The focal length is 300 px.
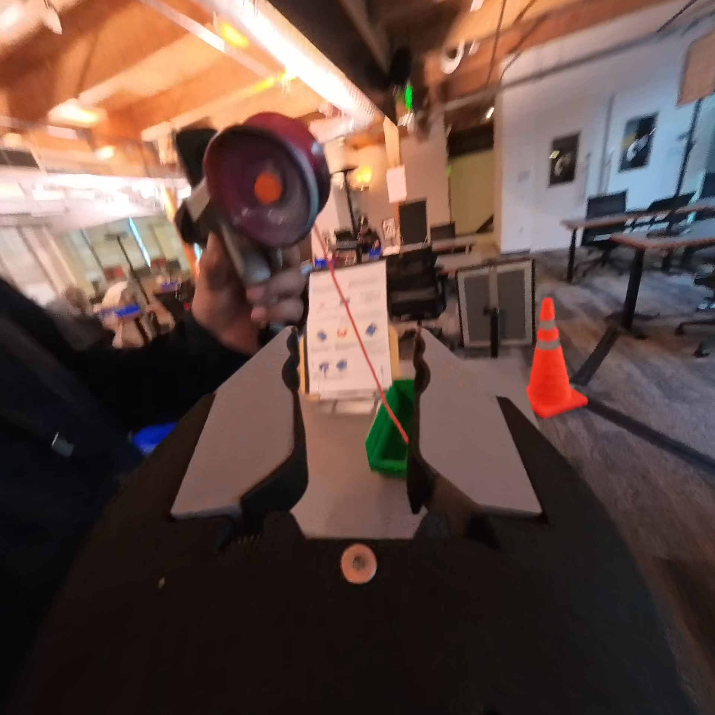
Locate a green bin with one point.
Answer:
(390,433)

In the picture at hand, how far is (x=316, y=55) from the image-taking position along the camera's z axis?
2.814 m

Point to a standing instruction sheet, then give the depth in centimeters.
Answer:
[348,348], 99.2 centimeters

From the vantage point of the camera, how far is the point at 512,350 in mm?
2725

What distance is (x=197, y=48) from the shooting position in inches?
139.19

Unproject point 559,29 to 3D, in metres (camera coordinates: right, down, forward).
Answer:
(3.079, -4.983, 4.564)

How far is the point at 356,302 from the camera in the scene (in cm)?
101.4

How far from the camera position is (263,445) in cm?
7.5

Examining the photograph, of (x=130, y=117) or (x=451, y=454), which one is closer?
(x=451, y=454)

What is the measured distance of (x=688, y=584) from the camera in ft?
3.327

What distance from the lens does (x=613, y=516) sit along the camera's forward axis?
4.133 feet

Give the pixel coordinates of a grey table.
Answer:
[340, 487]

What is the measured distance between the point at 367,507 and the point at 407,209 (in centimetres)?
313.8

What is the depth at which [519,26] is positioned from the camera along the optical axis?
4.594 metres

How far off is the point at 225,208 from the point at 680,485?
6.561ft

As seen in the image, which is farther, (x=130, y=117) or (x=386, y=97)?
(x=130, y=117)

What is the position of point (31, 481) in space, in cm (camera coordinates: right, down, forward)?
(-21.5, 8.2, 19.8)

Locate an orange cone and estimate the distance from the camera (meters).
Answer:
(553,367), 1.786 meters

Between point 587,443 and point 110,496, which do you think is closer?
point 110,496

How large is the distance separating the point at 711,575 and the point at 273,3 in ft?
10.531

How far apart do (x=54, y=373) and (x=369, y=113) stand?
18.448 ft
